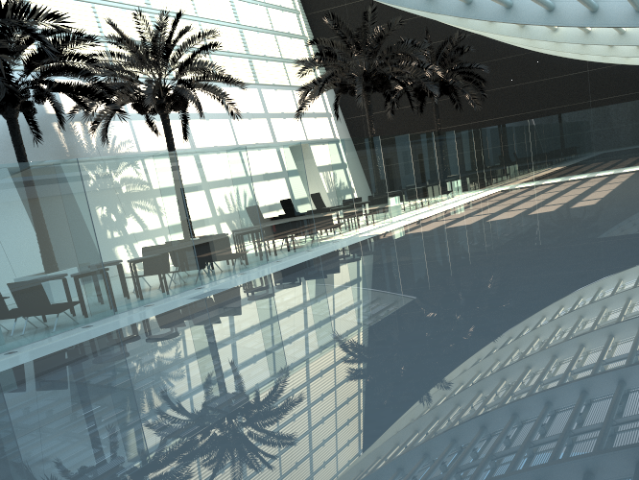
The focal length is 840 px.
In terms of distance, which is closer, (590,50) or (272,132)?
(590,50)

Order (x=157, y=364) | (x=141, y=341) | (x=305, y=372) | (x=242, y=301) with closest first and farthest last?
1. (x=305, y=372)
2. (x=157, y=364)
3. (x=141, y=341)
4. (x=242, y=301)

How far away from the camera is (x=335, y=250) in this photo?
21.0 m

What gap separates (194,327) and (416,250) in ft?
22.6

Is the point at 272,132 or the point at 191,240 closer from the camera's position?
the point at 191,240

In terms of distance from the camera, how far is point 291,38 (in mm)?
40379

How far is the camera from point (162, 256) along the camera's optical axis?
16274mm

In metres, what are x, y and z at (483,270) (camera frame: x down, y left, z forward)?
(0.46, -2.51, 12.93)

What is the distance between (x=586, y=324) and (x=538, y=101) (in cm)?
3239

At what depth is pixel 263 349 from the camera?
31.0 feet

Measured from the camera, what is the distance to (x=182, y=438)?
634 cm

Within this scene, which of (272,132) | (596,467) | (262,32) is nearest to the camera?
(596,467)

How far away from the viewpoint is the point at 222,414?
6.87m

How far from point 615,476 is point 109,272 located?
11.9 meters

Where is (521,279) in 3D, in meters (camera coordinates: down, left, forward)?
(0.53, -2.73, 11.35)

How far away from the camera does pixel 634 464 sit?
4.31 meters

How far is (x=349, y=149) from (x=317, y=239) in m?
3.80

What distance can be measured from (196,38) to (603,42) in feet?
37.9

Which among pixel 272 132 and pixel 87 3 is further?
pixel 272 132

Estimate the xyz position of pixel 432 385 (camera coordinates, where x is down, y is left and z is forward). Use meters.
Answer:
(1.16, -0.91, 6.66)

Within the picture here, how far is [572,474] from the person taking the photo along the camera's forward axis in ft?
14.1

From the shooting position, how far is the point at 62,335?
13.3m

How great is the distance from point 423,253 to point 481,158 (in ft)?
74.5
